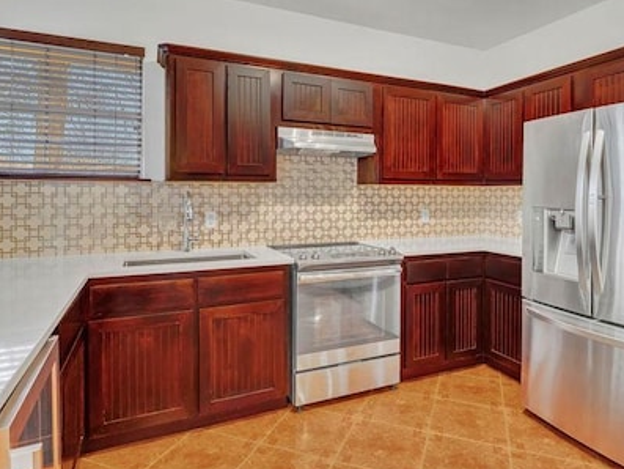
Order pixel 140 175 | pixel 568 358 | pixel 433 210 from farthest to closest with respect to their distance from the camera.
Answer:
pixel 433 210 > pixel 140 175 > pixel 568 358

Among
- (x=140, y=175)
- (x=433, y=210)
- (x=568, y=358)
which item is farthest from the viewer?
(x=433, y=210)

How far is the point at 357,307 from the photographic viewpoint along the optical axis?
2950 mm

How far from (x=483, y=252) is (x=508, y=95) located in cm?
125

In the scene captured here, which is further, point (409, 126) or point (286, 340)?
point (409, 126)

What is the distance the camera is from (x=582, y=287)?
2.26 metres

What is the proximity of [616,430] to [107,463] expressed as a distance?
97.3 inches

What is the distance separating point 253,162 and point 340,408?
162 cm

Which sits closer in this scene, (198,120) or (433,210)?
(198,120)

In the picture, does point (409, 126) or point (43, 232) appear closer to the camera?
point (43, 232)

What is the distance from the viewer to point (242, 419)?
272 centimetres

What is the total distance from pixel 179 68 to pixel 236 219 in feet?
3.52

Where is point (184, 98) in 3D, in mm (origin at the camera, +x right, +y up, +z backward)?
(-766, 827, -2653)

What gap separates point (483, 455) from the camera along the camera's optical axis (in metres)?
2.35

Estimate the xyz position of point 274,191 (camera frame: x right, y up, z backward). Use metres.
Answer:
(-0.27, 0.33, -3.26)

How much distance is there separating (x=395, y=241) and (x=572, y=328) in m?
1.56

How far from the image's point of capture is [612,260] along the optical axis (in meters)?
2.12

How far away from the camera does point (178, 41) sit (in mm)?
2919

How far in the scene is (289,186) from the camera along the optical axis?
3307 millimetres

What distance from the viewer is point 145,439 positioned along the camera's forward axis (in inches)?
98.5

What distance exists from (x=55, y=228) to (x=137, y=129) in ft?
2.52

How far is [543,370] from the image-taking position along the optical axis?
2580 millimetres

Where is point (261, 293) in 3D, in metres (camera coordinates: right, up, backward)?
(-0.29, -0.34, -2.67)
